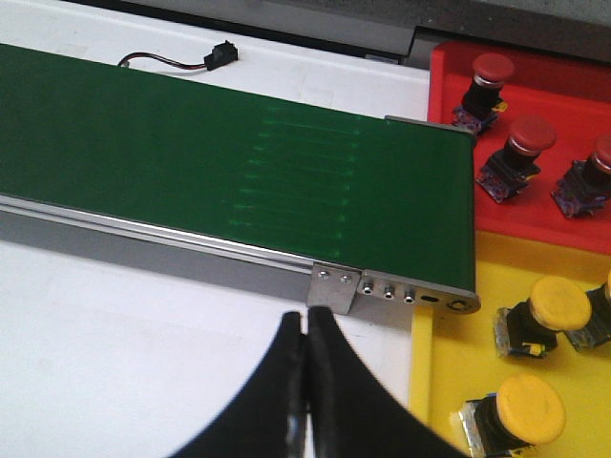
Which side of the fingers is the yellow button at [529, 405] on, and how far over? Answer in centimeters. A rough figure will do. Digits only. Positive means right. 12
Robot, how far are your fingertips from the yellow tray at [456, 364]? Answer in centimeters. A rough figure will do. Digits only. 27
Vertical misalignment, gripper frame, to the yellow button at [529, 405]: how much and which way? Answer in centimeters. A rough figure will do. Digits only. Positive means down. 12
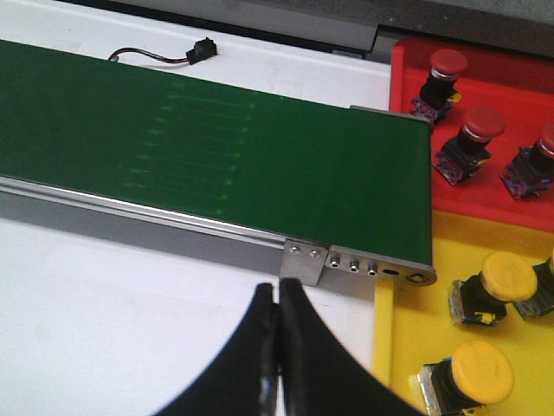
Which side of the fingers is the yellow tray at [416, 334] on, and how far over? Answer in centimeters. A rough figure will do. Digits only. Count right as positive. 11
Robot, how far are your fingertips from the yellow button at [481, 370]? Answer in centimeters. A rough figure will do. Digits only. 20
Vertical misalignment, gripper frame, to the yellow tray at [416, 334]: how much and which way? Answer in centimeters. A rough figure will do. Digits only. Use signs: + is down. 15
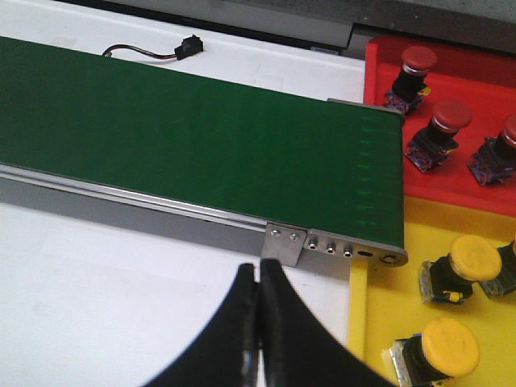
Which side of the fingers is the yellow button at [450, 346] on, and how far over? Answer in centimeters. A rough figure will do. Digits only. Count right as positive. 13
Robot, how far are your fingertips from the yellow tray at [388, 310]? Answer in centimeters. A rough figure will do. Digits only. 27
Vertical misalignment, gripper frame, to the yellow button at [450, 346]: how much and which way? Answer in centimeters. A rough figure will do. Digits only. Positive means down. 12
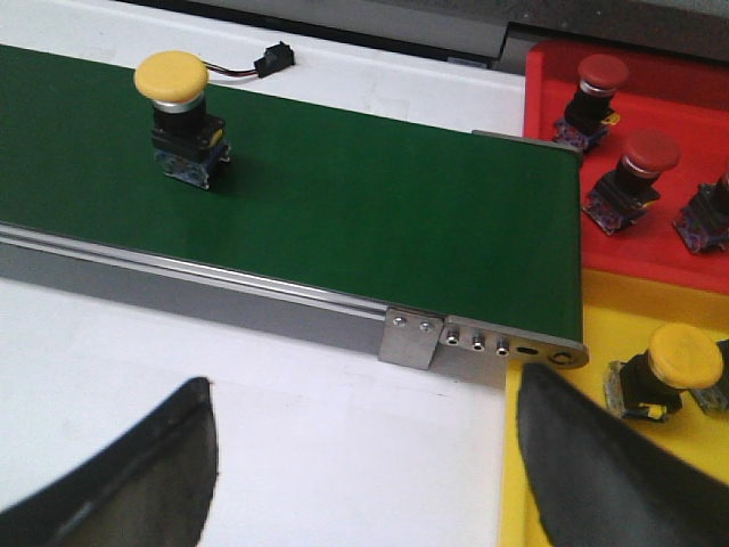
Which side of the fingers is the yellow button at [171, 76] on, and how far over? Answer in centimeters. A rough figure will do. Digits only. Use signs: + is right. -10
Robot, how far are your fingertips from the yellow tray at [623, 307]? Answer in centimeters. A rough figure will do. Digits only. 33
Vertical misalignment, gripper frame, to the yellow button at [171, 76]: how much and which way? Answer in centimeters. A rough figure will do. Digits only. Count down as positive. -6
